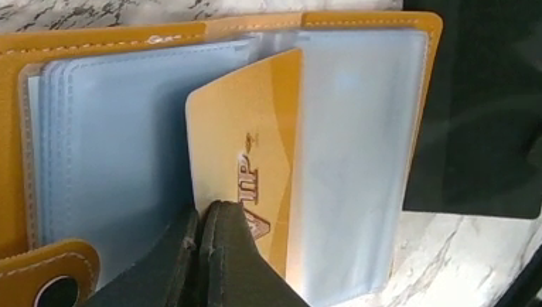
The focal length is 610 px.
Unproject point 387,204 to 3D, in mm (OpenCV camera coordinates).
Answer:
(39, 17, 211)

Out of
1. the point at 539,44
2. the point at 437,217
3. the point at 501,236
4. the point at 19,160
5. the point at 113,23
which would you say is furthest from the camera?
the point at 501,236

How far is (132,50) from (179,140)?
24 mm

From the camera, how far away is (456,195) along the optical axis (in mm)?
228

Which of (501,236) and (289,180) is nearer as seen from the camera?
(289,180)

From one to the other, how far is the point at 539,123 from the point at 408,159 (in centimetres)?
4.7

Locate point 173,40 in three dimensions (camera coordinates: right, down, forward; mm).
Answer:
(-22, -26, 138)

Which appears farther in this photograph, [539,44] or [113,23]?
[539,44]

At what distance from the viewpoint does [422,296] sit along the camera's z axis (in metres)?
0.283

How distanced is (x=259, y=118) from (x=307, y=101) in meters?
0.024

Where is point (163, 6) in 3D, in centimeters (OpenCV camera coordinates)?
(-2.6, -3.5, 14.5)

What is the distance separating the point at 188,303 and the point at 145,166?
2.19 inches

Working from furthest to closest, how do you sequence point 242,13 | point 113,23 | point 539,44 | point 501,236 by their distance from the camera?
point 501,236
point 539,44
point 242,13
point 113,23

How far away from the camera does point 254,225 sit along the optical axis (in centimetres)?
16.5

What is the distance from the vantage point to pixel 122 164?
13.0 centimetres

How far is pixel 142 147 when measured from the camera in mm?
133

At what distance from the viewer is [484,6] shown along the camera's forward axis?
0.200m

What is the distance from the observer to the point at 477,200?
22.8 cm

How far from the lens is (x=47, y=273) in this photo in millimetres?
117

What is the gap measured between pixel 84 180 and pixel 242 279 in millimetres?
47

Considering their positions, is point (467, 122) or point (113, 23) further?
point (467, 122)

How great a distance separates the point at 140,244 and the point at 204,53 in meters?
0.046

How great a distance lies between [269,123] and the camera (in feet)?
0.529
